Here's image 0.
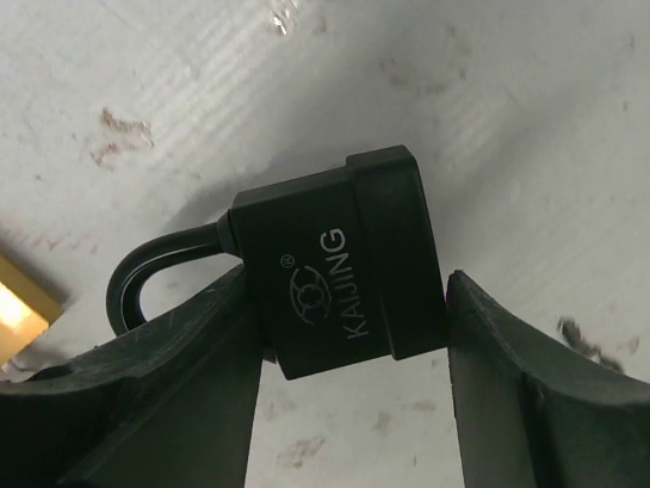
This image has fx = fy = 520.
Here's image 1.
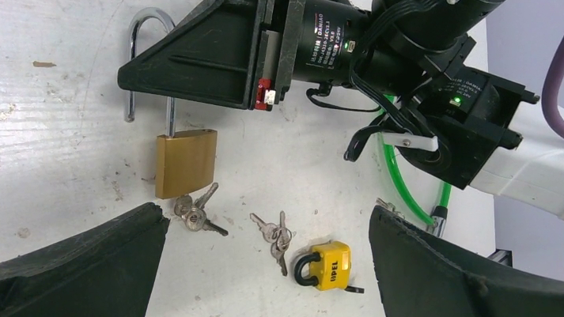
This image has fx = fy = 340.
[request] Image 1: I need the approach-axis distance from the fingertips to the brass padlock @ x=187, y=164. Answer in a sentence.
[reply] Along where the gripper points, the separation between its tips and the brass padlock @ x=187, y=164 is 3.3 inches.
